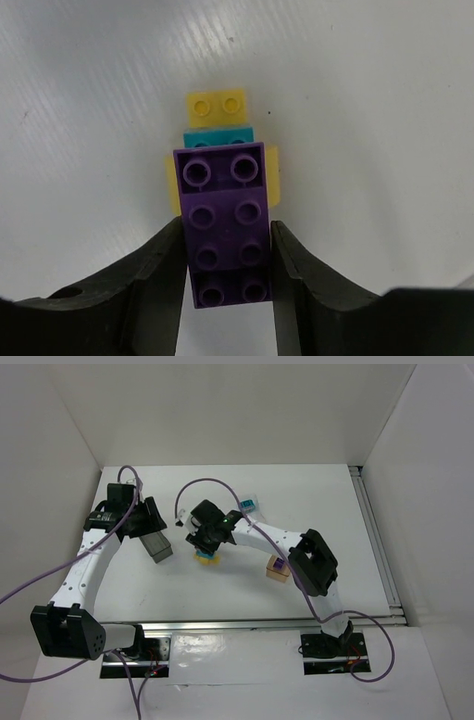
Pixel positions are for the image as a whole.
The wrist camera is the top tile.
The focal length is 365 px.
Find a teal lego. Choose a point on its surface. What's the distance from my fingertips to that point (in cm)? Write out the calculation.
Where the fingertips would meet: at (229, 227), depth ≈ 14.9 cm
Teal lego: at (218, 137), depth ≈ 16.2 cm
Ahead = object depth - fingertip depth = 16.2 - 14.9 = 1.3 cm
Right of the fingertips ≈ -0.5 cm
Down from the fingertips ≈ -3.8 cm
Distance = sqrt(ahead^2 + right^2 + down^2) = sqrt(1.3^2 + (-0.5)^2 + (-3.8)^2) = 4.0 cm
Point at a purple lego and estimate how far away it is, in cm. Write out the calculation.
Position in the image: (227, 224)
Edge pixels: (184, 229), (268, 221)
Size in the image = sqrt((268 - 184)^2 + (229 - 221)^2) = 84 px
True size ≈ 3.0 cm
Distance from the camera = focal length * true size / size in the image = 365 * 3.0 / 84 = 13.0 cm
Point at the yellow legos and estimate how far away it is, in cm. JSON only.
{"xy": [218, 104], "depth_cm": 19.1}
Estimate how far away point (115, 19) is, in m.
0.188
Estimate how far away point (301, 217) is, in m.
0.226
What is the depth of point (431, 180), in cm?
22.5
